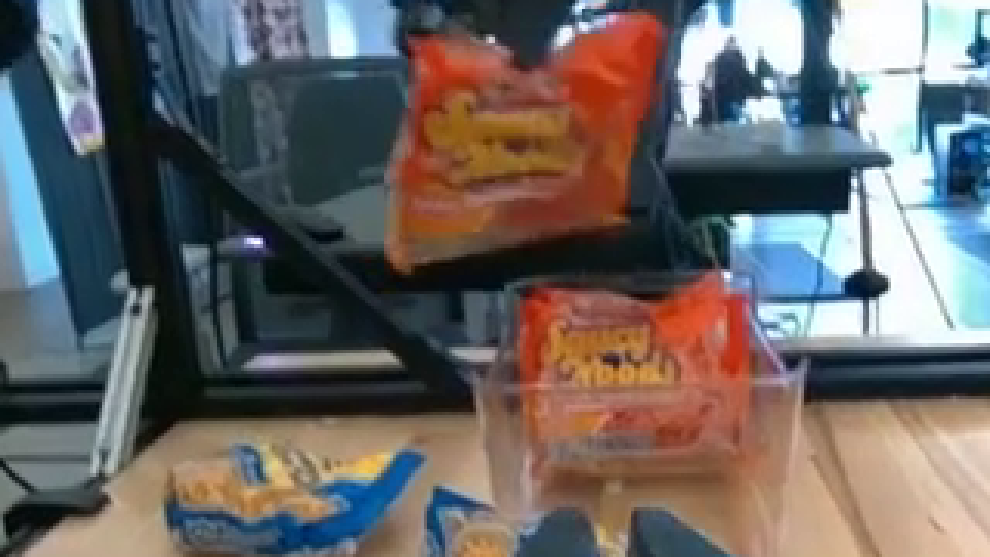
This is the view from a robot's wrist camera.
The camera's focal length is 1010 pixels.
(1) Euclidean distance, fingertips → the orange-red Spicy Chicken noodle packet near [638, 363], in centimeters? Answer in a sentence.
Solution: The separation between the fingertips and the orange-red Spicy Chicken noodle packet near [638, 363] measures 40.9 centimeters.
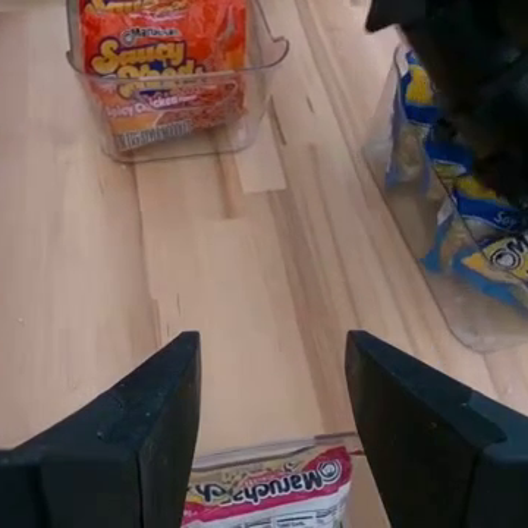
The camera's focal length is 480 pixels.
(2) Euclidean distance, fingertips → the orange-red Spicy Chicken noodle packet, in centimeters? Answer in a sentence.
Solution: The separation between the fingertips and the orange-red Spicy Chicken noodle packet measures 34.7 centimeters.
